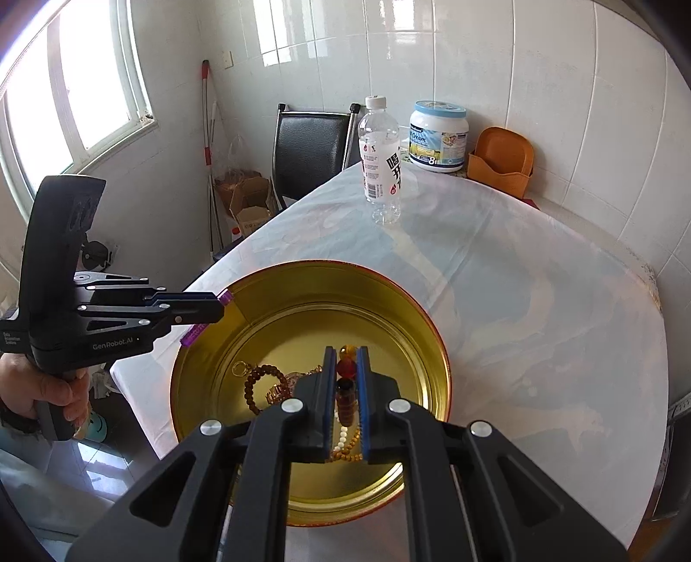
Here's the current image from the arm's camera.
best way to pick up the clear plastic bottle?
Grip it gently around the body and keep it upright, since thin plastic can crush if squeezed hard.

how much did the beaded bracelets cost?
Can't tell from the photo, there's no price showing.

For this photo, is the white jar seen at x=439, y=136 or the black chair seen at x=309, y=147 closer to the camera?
The white jar is closer.

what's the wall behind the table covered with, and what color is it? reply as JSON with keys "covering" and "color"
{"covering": "tiles", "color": "white"}

